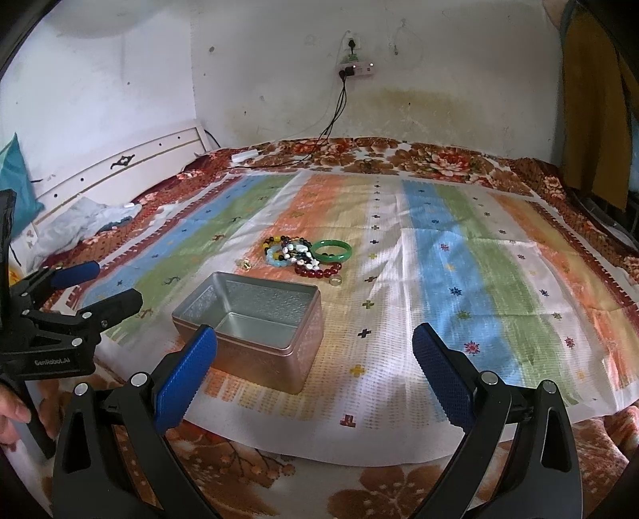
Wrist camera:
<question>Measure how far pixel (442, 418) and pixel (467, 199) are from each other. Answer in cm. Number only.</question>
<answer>69.2</answer>
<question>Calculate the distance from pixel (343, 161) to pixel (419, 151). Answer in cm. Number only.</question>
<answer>35.2</answer>
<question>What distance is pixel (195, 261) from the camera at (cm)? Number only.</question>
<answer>43.7</answer>
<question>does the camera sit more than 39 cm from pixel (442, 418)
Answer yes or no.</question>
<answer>No.</answer>
